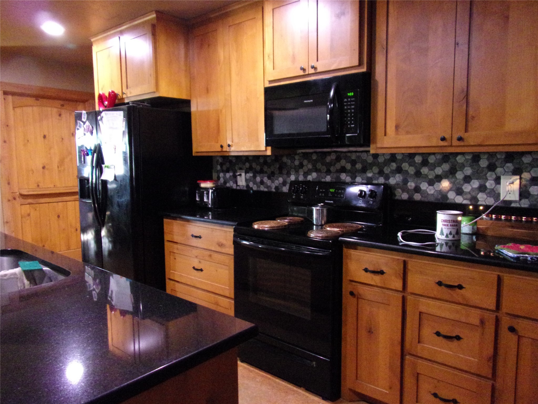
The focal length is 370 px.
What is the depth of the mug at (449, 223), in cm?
201.3
